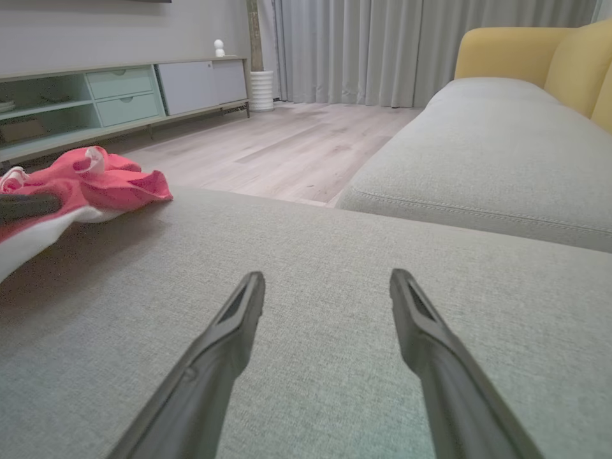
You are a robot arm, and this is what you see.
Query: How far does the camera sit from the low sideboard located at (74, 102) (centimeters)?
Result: Around 183.9cm.
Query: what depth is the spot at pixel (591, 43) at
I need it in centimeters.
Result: Around 128.5cm.
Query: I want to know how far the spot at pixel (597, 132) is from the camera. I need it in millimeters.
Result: Around 722mm.
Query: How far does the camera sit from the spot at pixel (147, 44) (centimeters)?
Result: Around 241.4cm.
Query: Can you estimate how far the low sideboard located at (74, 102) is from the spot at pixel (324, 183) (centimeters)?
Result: Around 150.9cm.
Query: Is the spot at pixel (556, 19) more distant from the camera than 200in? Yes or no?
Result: No.
